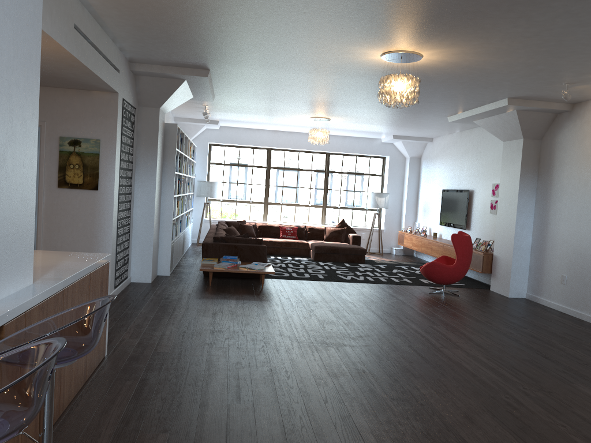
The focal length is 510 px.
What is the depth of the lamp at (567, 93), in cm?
621.2
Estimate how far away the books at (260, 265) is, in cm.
816.1
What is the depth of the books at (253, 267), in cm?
780.1
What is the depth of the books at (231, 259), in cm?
816.7
